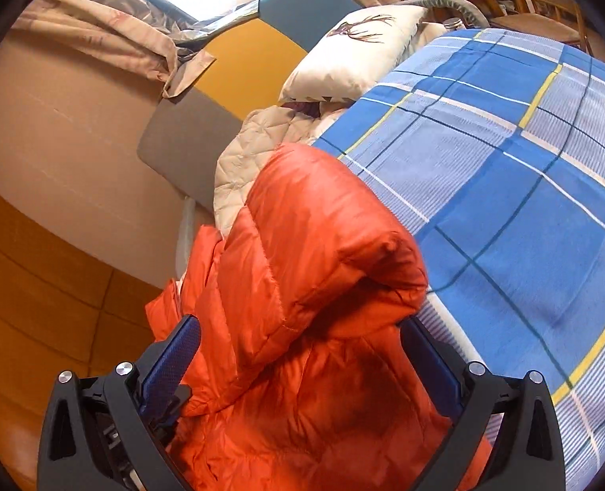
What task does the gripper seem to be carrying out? It seems to be picking up or handling a puffy orange jacket beside a bed.
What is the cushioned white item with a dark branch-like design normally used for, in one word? sleeping
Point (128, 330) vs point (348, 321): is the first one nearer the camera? nope
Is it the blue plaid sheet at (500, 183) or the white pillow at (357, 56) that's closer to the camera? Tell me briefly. Going with the blue plaid sheet.
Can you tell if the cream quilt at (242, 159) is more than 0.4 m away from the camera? yep
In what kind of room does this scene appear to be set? a bedroom
